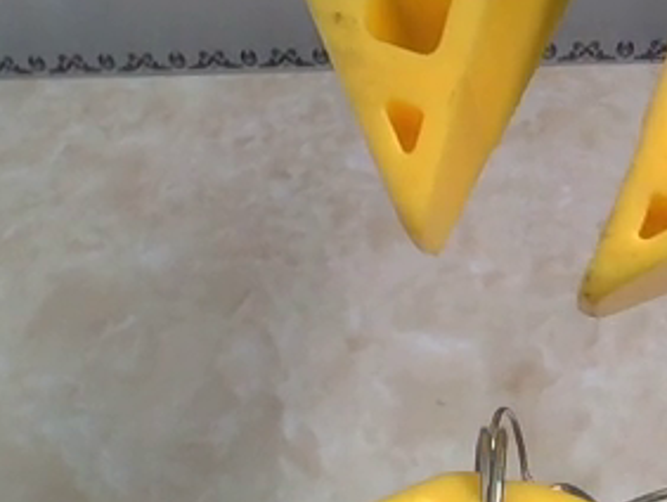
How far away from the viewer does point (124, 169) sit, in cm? Point (124, 169) sits about 60.7 centimetres away.
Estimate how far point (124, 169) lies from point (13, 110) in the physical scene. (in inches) My estimate is 4.9 inches.
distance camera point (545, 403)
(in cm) It's about 41.7 centimetres away.
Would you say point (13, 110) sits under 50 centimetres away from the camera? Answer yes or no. No.
